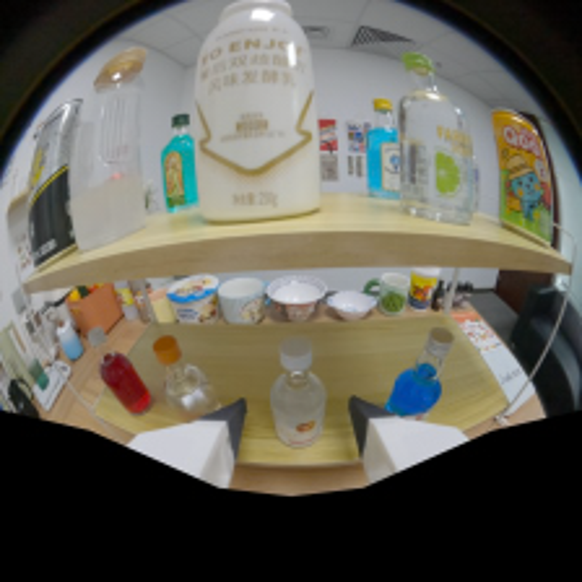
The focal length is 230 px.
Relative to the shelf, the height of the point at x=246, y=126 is 20.3 cm.
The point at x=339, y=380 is 0.0 cm above the shelf.
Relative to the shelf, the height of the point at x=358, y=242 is 16.6 cm.
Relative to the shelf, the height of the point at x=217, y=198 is 17.9 cm.
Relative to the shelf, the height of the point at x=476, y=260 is 16.1 cm.
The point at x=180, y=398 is 5.8 cm above the shelf.
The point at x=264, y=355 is 0.0 cm above the shelf.
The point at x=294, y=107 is 21.1 cm above the shelf.
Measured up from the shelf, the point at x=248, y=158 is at 19.2 cm.
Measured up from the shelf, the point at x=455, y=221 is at 17.1 cm.
